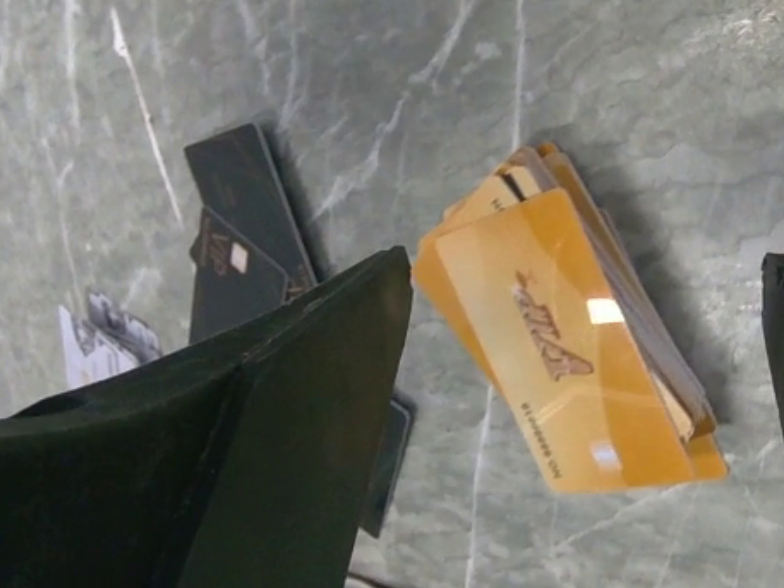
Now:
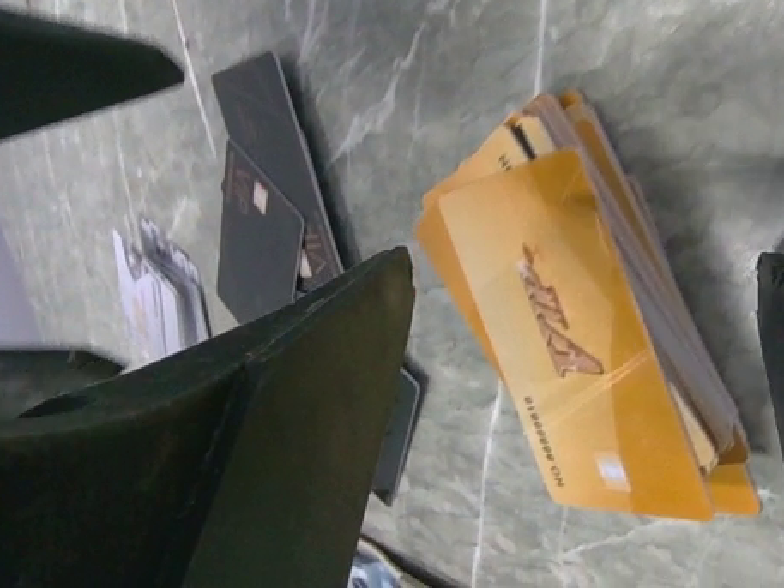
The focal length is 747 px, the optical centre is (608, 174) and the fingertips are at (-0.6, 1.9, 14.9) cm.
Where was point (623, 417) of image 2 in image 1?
[612, 407]
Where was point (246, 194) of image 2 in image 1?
[222, 256]
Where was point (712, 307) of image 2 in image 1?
[676, 308]
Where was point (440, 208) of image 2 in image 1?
[436, 248]
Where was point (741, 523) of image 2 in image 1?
[713, 487]
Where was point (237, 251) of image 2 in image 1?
[213, 311]
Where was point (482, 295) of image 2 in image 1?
[478, 319]
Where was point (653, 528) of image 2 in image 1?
[636, 506]
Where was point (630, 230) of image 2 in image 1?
[605, 252]
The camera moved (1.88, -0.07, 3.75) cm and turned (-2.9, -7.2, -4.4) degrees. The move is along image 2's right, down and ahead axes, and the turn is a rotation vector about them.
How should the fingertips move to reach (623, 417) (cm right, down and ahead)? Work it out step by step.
Match in image 1: (612, 407)
Lens distortion: small
With the camera's turn undone = (612, 407) rotated by (2.9, 7.2, 4.4) degrees = (689, 371)
Parallax in x = 689 - 623 = 66 px
Pixels from centre = 689 - 608 = 81 px
Depth = (focal length * move right - pixels from centre * move ahead) / parallax = (747 * 1.88 - 81 * 3.75) / 66 = (1404.36 - 303.75) / 66 = 1100.61 / 66 = 16.7 cm
Right of the camera = (x - centre x) * depth / focal length = (623 - 608) * 16.7 / 747 = 0.3 cm
Down from the camera = (y - centre y) * depth / focal length = (417 - 174) * 16.7 / 747 = 5.4 cm
From the fingertips = (right, down, depth) - fingertips = (0.3, 5.4, 16.7) - (-0.6, 1.9, 14.9) = (0.9, 3.5, 1.8) cm
Between the fingers? no
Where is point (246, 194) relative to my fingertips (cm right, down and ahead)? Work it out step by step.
Match in image 1: (222, 256)
Lens distortion: small
With the camera's turn undone = (222, 256) rotated by (2.9, 7.2, 4.4) degrees = (332, 190)
Parallax in x = 332 - 246 = 86 px
Pixels from centre = 332 - 608 = -276 px
Depth = (focal length * move right - pixels from centre * move ahead) / parallax = (747 * 1.88 - (-276) * 3.75) / 86 = (1404.36 - (-1035)) / 86 = 2439.36 / 86 = 28.4 cm
Right of the camera = (x - centre x) * depth / focal length = (246 - 608) * 28.4 / 747 = -13.8 cm
Down from the camera = (y - centre y) * depth / focal length = (194 - 174) * 28.4 / 747 = 0.8 cm
From the fingertips = (right, down, depth) - fingertips = (-13.8, 0.8, 28.4) - (-0.6, 1.9, 14.9) = (-13.2, -1.1, 13.5) cm
Between the fingers? no
